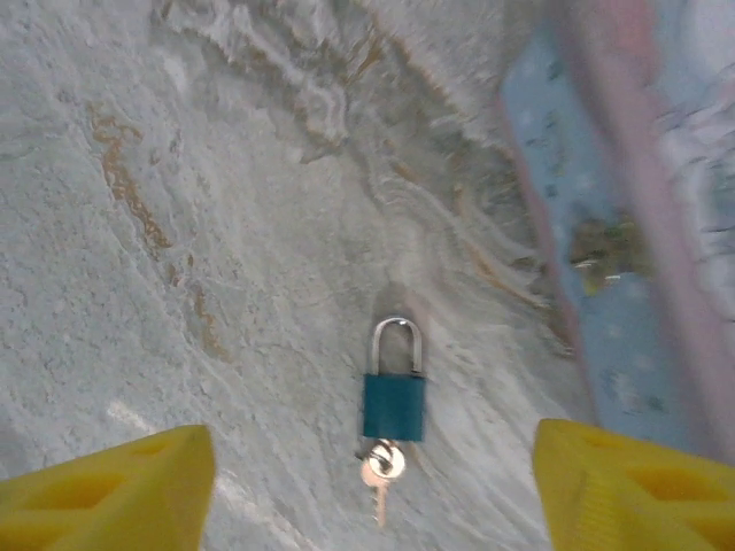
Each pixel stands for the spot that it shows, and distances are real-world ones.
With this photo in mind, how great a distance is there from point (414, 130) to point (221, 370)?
0.130 m

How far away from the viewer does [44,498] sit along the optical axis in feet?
0.217

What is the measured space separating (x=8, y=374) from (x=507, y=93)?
9.19 inches

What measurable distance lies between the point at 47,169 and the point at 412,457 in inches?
7.70

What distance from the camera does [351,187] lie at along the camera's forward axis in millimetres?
191

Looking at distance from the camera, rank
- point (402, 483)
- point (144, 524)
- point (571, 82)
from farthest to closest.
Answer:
point (402, 483), point (571, 82), point (144, 524)

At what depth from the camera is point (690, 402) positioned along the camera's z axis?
0.404 feet

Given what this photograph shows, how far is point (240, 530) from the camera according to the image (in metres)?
0.180

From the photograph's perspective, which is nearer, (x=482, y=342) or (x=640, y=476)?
(x=640, y=476)

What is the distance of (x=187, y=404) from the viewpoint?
0.600 feet

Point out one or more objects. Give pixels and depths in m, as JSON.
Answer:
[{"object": "marble table", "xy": [172, 288], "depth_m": 0.186}, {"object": "key", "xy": [380, 470], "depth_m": 0.182}, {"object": "padlock", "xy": [394, 404], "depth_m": 0.174}]

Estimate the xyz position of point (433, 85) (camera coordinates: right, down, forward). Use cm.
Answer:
(2.8, -8.3, 19.5)

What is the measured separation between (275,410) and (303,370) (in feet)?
0.066

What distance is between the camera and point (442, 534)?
181mm

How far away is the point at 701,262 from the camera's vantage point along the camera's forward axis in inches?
4.52

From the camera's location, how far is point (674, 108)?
0.386 feet

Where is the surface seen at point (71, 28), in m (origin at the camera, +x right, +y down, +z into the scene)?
(-0.130, -0.108, 0.193)

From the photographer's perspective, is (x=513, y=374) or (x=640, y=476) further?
(x=513, y=374)
